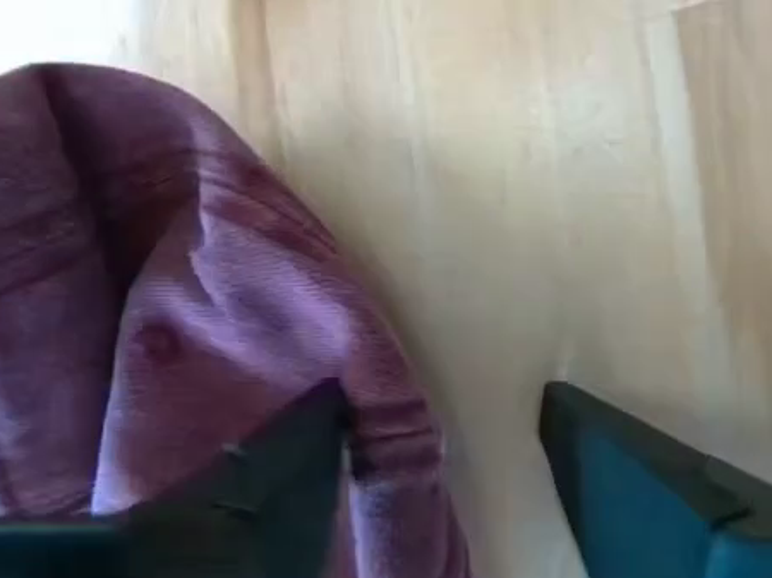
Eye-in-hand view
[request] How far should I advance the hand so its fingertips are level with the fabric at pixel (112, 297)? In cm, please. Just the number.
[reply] 0.7
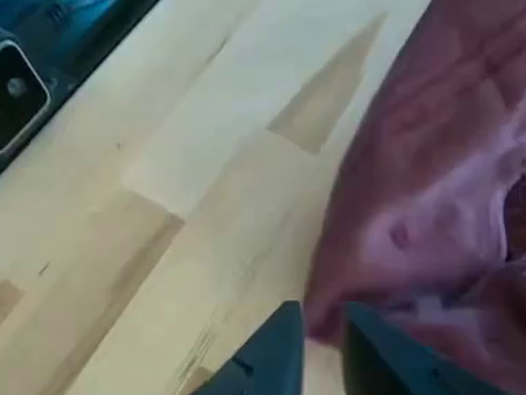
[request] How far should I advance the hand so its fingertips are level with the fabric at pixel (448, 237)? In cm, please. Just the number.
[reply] 6.9
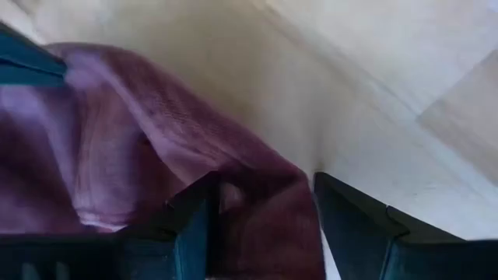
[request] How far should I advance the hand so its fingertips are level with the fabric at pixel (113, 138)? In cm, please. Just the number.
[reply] 1.6
